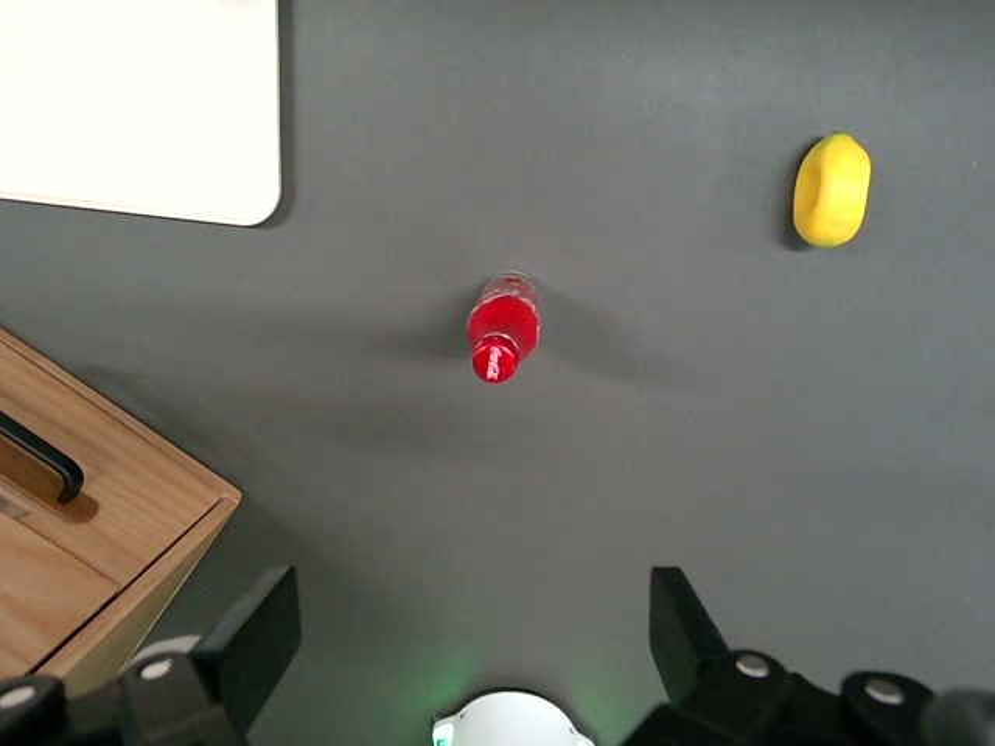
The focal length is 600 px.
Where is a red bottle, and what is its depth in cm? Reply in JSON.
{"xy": [502, 327], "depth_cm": 39.1}
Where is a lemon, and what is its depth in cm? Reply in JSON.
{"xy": [834, 174], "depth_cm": 44.9}
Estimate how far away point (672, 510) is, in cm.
59.9
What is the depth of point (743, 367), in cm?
54.7
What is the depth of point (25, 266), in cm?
56.1
